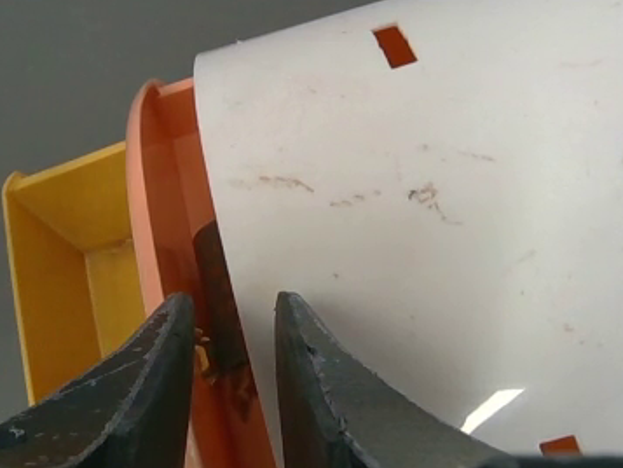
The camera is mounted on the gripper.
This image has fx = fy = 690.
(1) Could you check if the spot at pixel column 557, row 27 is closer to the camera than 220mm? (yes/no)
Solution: yes
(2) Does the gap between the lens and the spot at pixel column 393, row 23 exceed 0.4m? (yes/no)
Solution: no
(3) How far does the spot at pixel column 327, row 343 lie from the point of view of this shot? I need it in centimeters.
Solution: 11.3cm
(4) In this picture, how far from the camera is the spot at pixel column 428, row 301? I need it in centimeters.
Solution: 14.7cm
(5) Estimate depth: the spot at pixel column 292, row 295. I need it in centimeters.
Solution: 14.1cm
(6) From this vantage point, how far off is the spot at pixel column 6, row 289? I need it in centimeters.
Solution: 44.7cm
